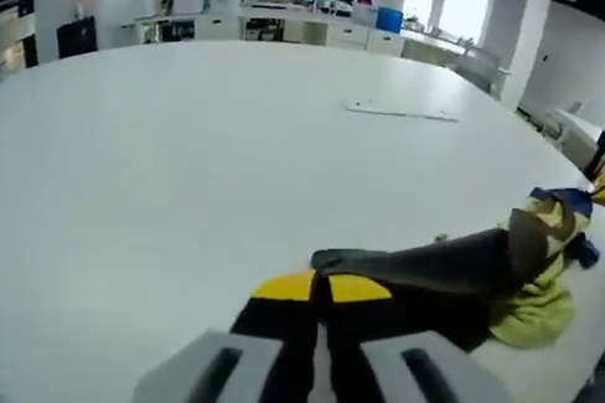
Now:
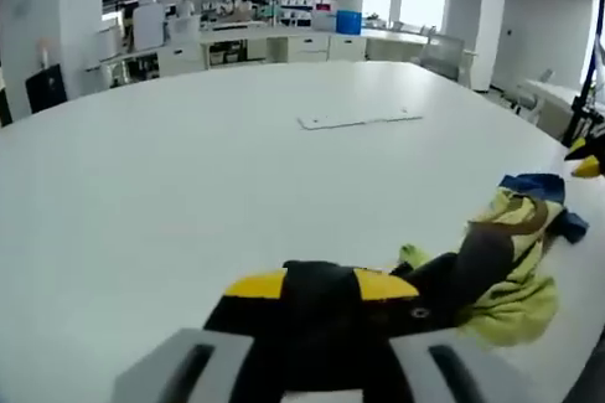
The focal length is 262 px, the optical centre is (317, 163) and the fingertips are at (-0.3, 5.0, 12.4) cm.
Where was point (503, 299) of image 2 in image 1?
[527, 301]
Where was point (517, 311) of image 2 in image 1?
[536, 316]
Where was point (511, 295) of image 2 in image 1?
[533, 299]
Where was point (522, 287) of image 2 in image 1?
[543, 293]
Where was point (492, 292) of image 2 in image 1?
[522, 290]
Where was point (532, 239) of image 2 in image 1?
[558, 248]
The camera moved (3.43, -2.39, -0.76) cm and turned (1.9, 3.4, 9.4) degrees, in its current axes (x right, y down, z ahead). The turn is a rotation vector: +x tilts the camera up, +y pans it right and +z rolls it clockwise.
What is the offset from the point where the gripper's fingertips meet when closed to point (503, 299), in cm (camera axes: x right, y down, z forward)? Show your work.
Match in image 1: (527, 301)
Lens distortion: too large to triangulate
Depth ~ 17.8 cm
Right of the camera ~ 17.9 cm
Down from the camera ~ 13.1 cm
From the fingertips = (right, down, depth) - fingertips = (17.9, 13.1, 17.8) - (-0.3, 5.0, 12.4) = (18.2, 8.1, 5.4) cm
Between the fingers? no
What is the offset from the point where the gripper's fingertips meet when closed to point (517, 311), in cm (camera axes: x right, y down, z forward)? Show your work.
Match in image 1: (536, 316)
Lens distortion: too large to triangulate
Depth ~ 16.7 cm
Right of the camera ~ 19.5 cm
Down from the camera ~ 14.5 cm
From the fingertips = (right, down, depth) - fingertips = (19.5, 14.5, 16.7) - (-0.3, 5.0, 12.4) = (19.8, 9.5, 4.3) cm
Between the fingers? no
